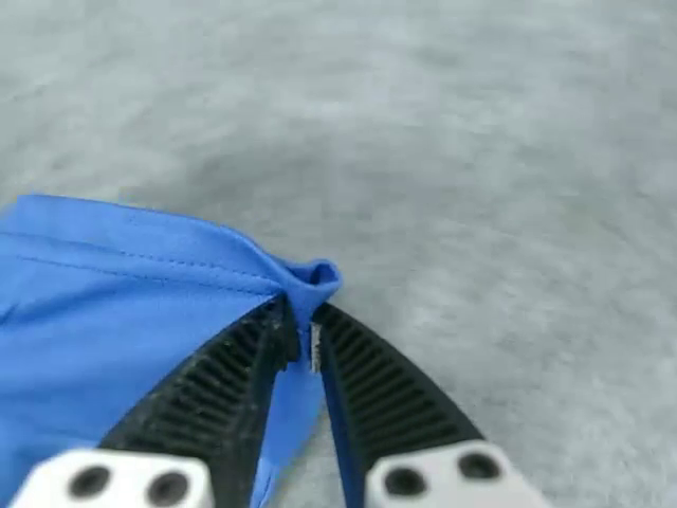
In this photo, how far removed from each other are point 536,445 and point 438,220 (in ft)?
0.420

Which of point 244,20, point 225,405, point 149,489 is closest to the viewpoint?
point 149,489

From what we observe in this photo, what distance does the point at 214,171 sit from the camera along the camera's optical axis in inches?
7.38

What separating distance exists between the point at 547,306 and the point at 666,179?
75 mm

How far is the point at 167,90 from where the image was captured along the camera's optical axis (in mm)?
177

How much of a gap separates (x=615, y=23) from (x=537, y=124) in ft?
0.154

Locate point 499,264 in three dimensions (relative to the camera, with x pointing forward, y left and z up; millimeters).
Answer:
(211, -74, -7)

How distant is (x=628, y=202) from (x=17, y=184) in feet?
0.820

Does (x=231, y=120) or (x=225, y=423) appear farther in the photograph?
(x=231, y=120)

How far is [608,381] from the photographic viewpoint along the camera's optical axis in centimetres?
23.5

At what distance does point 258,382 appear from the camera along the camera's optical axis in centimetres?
10.3

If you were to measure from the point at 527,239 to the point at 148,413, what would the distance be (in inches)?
6.81

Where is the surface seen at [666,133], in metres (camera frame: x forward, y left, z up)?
(0.204, -0.142, 0.049)

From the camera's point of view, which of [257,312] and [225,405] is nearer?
[225,405]

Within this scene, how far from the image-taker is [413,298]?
0.211 m

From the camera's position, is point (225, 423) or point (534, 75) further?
point (534, 75)

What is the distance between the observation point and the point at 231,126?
18.4 cm

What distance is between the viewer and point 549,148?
200 mm

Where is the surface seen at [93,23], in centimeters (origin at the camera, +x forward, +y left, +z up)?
(16.9, 8.4, 7.9)

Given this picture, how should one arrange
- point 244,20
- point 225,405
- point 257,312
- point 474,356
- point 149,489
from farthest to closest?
point 474,356 → point 244,20 → point 257,312 → point 225,405 → point 149,489

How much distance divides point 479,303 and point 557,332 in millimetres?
42

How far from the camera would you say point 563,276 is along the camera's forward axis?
0.711ft

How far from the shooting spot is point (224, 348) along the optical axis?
10.8 centimetres
